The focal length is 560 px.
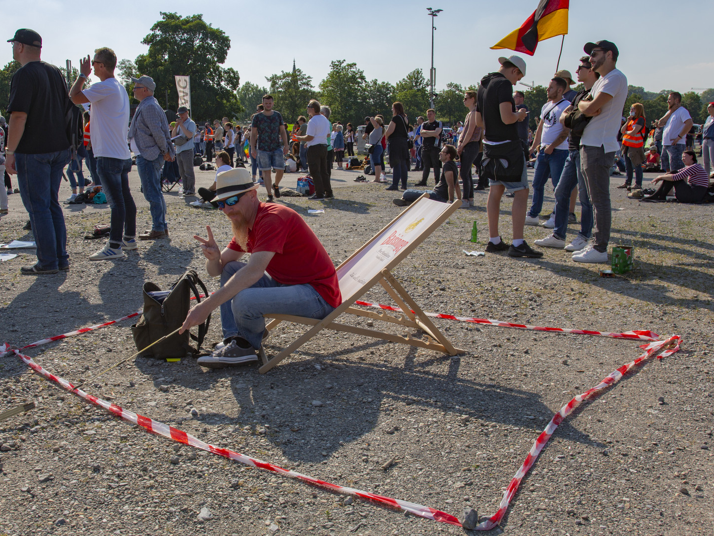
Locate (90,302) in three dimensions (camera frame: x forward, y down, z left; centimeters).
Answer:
(499, 32, 247)

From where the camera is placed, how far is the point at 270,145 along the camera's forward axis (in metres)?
10.9

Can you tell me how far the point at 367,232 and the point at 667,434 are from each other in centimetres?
577

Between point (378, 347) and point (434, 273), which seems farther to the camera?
point (434, 273)

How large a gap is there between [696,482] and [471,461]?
0.96m

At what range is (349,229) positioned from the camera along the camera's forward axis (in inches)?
339

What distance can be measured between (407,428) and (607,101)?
4522 mm

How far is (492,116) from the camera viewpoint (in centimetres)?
647

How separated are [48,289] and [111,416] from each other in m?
2.99

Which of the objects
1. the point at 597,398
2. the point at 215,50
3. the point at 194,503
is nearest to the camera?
the point at 194,503

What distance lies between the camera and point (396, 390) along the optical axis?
3469mm

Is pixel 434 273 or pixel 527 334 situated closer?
pixel 527 334

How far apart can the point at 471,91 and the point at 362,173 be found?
9980mm

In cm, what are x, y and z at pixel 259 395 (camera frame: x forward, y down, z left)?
(332, 77, 59)

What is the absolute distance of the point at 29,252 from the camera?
6855 millimetres

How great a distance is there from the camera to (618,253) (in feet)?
19.5

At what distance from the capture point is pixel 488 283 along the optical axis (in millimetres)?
5791

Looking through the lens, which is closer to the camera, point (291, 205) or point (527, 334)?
point (527, 334)

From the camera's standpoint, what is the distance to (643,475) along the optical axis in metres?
2.61

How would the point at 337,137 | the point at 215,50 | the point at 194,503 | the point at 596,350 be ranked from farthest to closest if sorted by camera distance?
the point at 215,50
the point at 337,137
the point at 596,350
the point at 194,503

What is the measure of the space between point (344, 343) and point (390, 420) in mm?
1219

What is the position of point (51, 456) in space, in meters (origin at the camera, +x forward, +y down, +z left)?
(2.61, 0.92, 1.49)

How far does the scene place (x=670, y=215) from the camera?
10.1 meters
